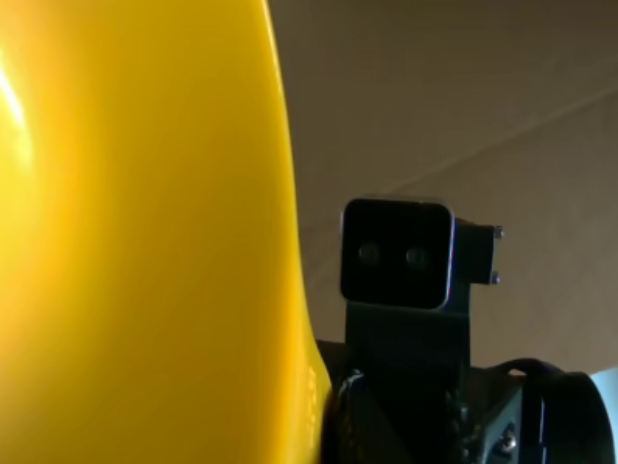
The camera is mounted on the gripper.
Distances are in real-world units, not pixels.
Input: distance from the spot at pixel column 561, row 295 to the spot at pixel column 386, row 172? Tell me briefly.
Output: approx 32.7 centimetres
Input: Along the viewing direction, how far away is the spot at pixel column 500, row 53? Tell me briefly.
Output: Estimated at 75.0 centimetres.
Input: Need depth of the spot at pixel column 561, row 295 from the camera. Answer in a sentence.
Output: The camera is 75.1 centimetres from the spot at pixel column 561, row 295.
Input: Assess if the spot at pixel column 386, row 172 is at a larger distance from the camera than the spot at pixel column 333, row 352.
Output: Yes.
Input: Estimate the camera's range to the spot at pixel column 416, row 351. Answer in a sentence.
Output: It's roughly 18.0 centimetres from the lens.
Input: depth of the spot at pixel column 610, row 270
Answer in a sentence.
Output: It's 72.8 centimetres away.
Input: Say the depth of the spot at pixel column 606, row 285. Tell me briefly.
Output: Roughly 73.2 centimetres.
